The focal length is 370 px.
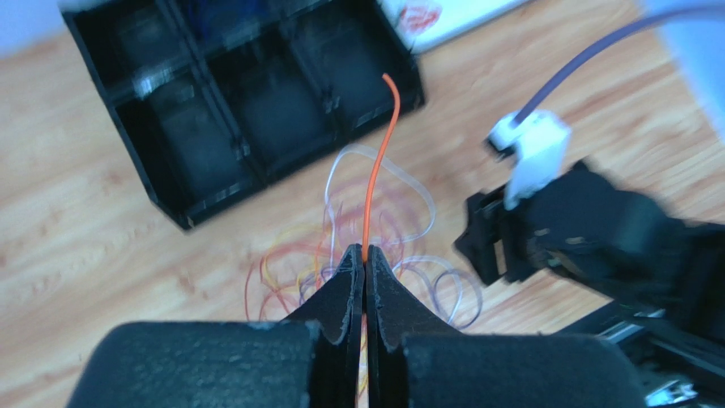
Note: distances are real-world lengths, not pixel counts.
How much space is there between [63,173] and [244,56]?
305 millimetres

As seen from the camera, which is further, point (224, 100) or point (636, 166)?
point (636, 166)

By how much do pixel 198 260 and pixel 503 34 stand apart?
549mm

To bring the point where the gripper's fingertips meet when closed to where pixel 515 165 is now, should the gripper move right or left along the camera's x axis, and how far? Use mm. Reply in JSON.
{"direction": "right", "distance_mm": 123}

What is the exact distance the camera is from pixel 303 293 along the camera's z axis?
49.6cm

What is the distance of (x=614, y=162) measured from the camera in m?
0.53

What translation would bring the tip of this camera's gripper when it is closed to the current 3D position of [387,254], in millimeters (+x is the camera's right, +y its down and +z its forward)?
(27, 46, 356)

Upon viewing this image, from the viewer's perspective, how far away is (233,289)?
49.5 cm

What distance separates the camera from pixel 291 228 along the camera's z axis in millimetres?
507

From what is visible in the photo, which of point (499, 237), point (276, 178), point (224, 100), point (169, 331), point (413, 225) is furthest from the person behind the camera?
point (413, 225)

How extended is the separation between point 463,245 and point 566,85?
321 mm

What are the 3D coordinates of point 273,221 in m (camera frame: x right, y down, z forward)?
(-0.130, 0.019, 0.508)

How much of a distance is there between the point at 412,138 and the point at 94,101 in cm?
46.0

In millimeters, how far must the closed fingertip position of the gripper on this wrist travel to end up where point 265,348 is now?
118

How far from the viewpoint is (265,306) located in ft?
1.62

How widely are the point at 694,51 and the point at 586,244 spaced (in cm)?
55.0

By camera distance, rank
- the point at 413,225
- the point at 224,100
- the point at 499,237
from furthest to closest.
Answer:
the point at 413,225 > the point at 224,100 > the point at 499,237

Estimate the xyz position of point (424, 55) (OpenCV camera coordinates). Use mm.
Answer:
(84, -226, 543)

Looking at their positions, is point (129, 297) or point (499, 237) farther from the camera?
point (129, 297)

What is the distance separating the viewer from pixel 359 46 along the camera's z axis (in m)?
0.54

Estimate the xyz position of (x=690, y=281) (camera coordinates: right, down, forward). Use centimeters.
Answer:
(20.1, 4.6, 22.6)

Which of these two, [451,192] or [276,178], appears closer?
[276,178]

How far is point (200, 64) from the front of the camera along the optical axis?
44.9 centimetres

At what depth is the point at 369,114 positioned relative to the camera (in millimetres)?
484

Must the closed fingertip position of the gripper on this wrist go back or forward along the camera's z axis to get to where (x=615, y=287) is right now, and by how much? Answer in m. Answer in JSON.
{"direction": "forward", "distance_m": 0.097}

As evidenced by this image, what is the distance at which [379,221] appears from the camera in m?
0.51

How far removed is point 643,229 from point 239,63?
0.48 metres
